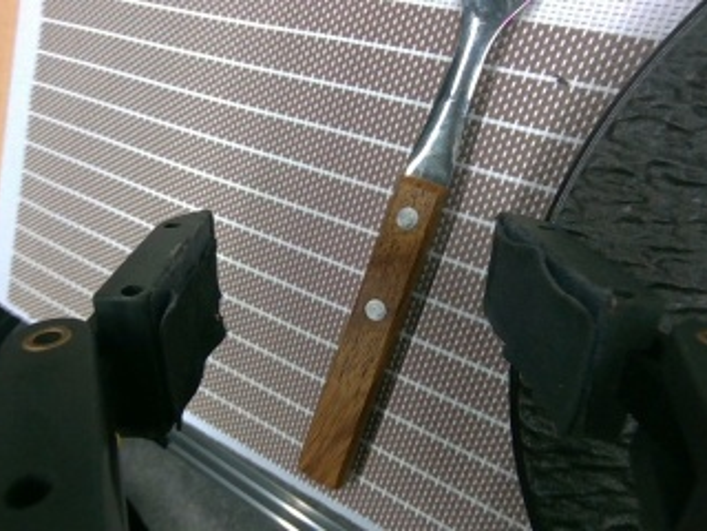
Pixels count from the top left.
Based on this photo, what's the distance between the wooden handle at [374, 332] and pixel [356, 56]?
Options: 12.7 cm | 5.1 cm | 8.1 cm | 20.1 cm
8.1 cm
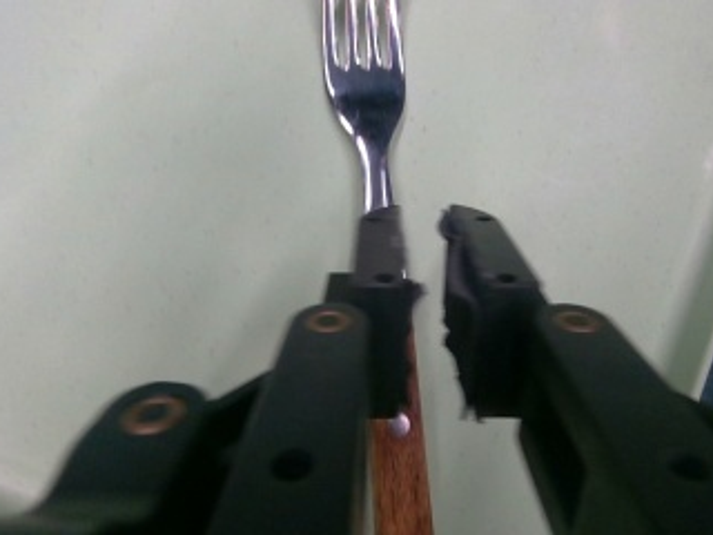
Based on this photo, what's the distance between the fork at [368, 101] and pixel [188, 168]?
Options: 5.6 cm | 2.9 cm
5.6 cm
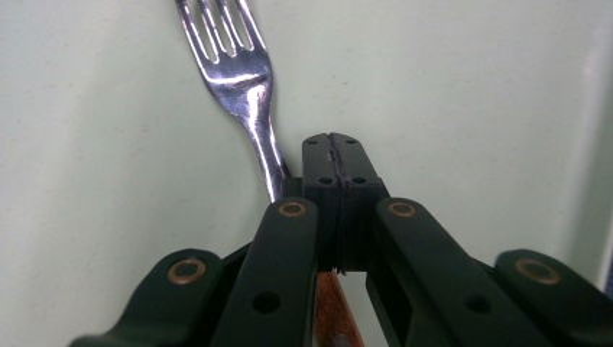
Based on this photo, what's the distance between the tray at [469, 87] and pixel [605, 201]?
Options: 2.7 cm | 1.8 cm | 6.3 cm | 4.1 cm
6.3 cm
